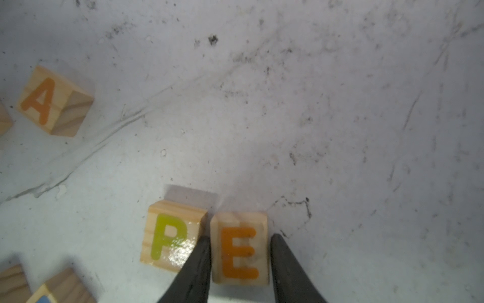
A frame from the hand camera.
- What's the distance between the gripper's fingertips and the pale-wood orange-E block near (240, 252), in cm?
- roughly 1 centimeter
